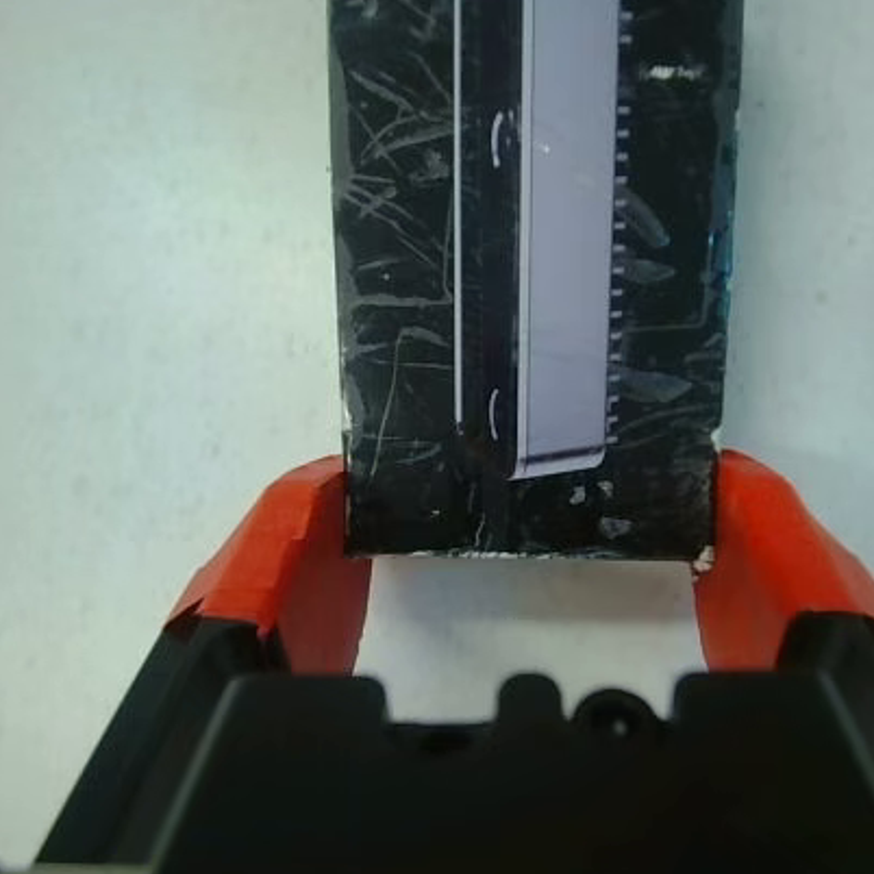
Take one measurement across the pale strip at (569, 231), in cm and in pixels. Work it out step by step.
Actual span ≈ 1.3 cm
Endpoints: (521, 230), (610, 232)
Span in pixels = sqrt((610 - 521)^2 + (232 - 230)^2) = 89 px
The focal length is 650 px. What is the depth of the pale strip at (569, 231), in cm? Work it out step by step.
Distance from the camera = focal length * actual span / span in pixels = 650 * 1.3 / 89 = 9.5 cm
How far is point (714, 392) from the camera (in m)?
0.099
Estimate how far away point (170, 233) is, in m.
0.131
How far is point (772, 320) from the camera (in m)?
0.127
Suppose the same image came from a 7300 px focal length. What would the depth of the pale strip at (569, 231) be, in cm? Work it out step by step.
Distance from the camera = focal length * actual span / span in pixels = 7300 * 1.3 / 89 = 106.6 cm
